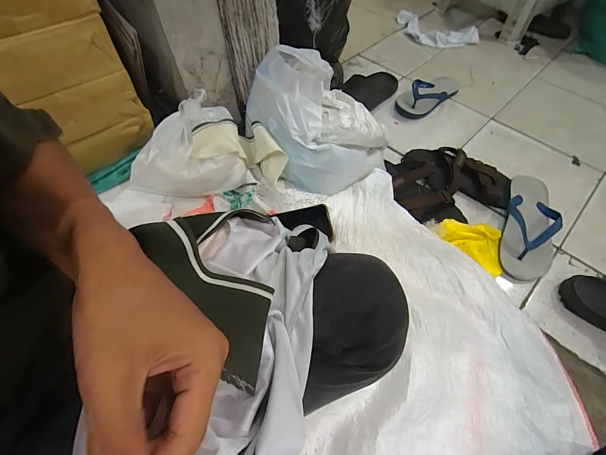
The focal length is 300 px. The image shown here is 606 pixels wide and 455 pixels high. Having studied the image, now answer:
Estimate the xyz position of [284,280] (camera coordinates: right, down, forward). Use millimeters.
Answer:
(-17, 50, 286)

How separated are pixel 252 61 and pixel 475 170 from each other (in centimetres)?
56.3

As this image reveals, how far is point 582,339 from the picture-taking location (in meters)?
0.542

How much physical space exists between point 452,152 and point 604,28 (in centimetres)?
92.0

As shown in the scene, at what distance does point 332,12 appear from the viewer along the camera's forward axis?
0.712 m

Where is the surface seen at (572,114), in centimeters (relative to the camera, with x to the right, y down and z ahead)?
(75.2, -31.5, 84.2)

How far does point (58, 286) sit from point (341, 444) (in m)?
0.368

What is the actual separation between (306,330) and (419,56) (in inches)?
42.77

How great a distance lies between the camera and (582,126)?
82.0cm

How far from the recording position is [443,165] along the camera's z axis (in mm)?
738

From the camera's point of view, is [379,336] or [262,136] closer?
[379,336]

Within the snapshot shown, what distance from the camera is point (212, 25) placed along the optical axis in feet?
1.865

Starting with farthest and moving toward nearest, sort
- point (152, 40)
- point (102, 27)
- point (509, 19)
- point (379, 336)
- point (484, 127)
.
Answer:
point (509, 19) > point (484, 127) > point (152, 40) > point (102, 27) > point (379, 336)

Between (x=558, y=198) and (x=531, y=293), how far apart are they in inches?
10.55

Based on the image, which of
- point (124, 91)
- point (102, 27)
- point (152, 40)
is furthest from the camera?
point (152, 40)

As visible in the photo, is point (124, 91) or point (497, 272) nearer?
point (124, 91)

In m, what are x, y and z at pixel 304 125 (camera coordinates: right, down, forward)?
(0.003, -0.182, 0.538)

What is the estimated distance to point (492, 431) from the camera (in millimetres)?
396

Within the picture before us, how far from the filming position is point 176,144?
576 millimetres

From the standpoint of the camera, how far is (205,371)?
6.48 inches

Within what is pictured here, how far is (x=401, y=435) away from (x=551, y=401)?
223 mm

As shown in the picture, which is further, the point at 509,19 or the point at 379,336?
the point at 509,19

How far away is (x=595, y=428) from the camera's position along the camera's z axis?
1.346ft
